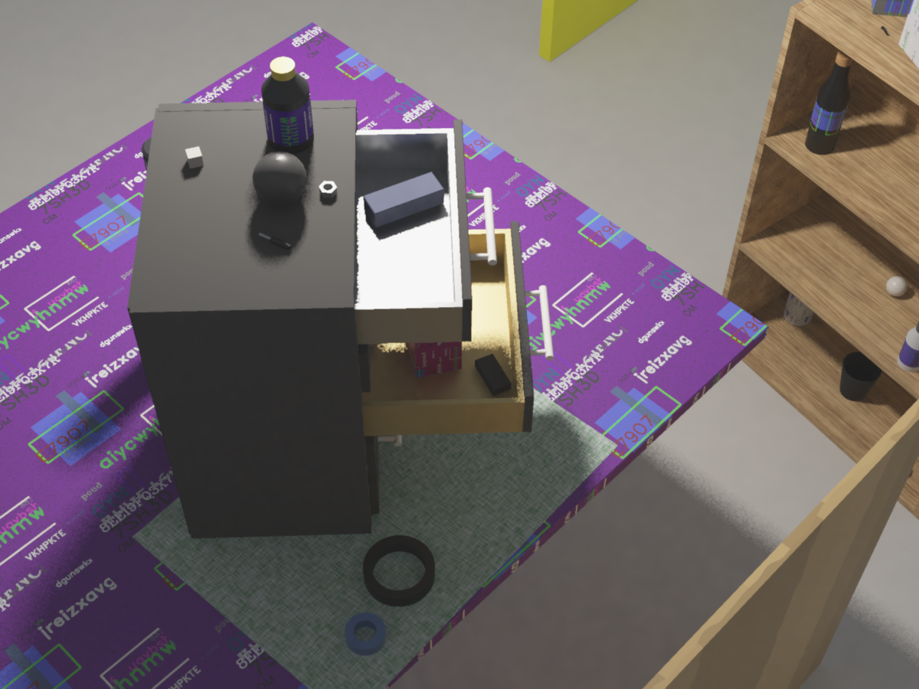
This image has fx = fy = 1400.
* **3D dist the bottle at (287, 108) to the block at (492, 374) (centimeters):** 47
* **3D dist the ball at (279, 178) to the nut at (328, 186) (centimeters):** 8
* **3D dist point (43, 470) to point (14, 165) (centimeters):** 178
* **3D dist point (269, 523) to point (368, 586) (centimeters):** 17
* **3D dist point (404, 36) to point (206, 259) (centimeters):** 246
